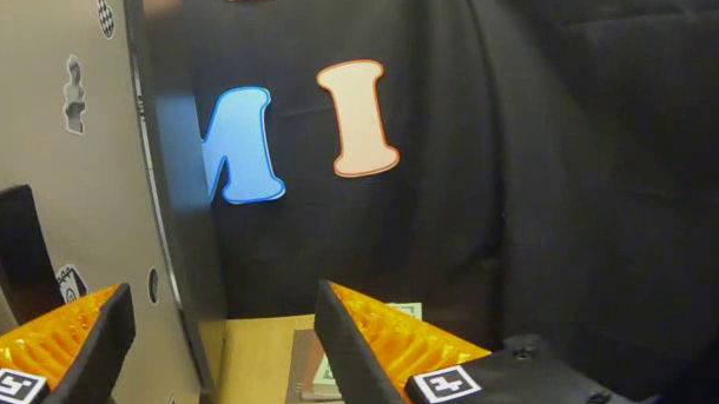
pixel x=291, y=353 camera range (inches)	31
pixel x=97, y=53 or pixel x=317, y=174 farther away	pixel x=317, y=174
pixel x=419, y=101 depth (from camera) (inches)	37
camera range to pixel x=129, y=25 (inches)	12
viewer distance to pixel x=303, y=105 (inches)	34
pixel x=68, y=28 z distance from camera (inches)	7
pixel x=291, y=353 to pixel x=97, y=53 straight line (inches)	30
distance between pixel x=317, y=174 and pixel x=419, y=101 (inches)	13
